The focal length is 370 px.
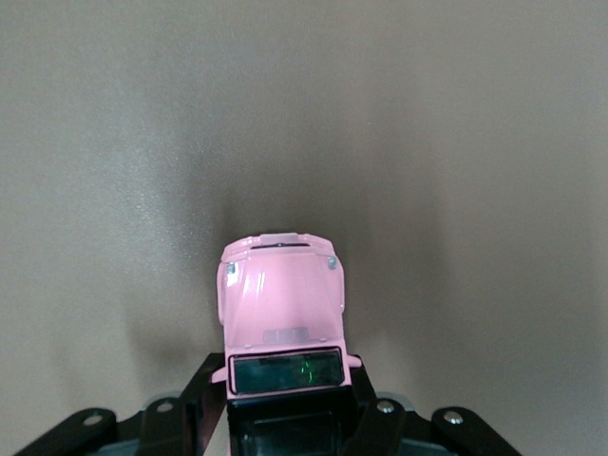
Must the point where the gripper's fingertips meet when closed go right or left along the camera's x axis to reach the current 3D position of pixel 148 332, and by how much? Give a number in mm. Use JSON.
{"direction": "left", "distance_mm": 57}

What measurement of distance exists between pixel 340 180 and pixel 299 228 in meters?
0.028

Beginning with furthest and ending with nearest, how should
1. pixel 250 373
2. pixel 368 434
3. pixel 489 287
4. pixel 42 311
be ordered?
pixel 489 287 > pixel 42 311 > pixel 250 373 > pixel 368 434

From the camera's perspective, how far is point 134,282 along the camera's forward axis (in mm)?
154

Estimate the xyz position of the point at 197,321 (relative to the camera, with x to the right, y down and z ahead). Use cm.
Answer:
(-4.8, 3.9, 16.0)

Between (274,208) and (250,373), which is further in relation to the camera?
(274,208)

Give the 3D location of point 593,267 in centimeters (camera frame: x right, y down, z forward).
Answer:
(14.9, 1.8, 19.0)

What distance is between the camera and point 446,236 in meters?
0.175

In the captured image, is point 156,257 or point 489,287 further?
point 489,287

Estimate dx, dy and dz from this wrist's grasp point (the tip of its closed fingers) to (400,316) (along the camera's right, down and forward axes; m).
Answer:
(0.055, -0.022, 0.010)

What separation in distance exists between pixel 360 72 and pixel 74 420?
165 mm

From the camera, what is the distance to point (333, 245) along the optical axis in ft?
0.547

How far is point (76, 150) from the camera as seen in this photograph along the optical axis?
147mm

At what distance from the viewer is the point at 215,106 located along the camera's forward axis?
0.507 ft

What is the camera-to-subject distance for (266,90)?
157 millimetres

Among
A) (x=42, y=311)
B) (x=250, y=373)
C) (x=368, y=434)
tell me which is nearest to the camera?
(x=368, y=434)

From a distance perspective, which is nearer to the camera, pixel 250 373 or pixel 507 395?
pixel 250 373

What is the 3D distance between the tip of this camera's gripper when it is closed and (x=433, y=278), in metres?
0.082

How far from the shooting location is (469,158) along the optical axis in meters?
0.175

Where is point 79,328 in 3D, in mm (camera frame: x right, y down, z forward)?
(-95, 40, 152)

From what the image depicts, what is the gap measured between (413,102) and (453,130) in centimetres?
2.4

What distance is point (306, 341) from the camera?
13.8cm

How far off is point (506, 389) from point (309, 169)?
15.1 cm

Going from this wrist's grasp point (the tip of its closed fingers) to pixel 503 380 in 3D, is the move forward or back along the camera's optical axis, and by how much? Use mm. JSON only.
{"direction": "forward", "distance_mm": 22}

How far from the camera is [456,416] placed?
10.5 cm

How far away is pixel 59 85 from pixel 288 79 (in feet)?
0.300

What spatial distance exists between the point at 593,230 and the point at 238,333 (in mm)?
185
